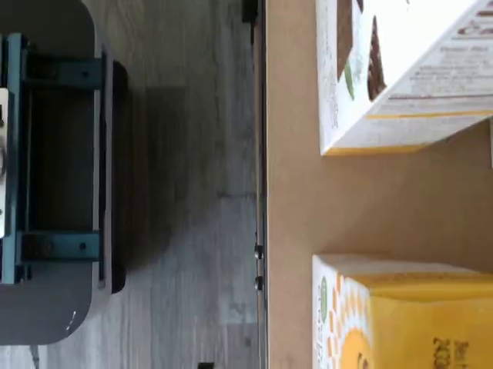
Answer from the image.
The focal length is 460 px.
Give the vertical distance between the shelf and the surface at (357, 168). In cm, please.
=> 0.0 cm
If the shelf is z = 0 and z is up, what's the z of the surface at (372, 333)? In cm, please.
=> 13.2 cm
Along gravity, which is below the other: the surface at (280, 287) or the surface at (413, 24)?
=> the surface at (280, 287)
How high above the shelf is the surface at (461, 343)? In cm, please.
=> 13.6 cm
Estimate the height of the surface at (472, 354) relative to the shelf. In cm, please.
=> 13.6 cm
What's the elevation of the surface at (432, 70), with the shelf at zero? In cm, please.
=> 14.4 cm
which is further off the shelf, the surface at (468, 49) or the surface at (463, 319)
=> the surface at (468, 49)
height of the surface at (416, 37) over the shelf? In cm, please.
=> 15.5 cm
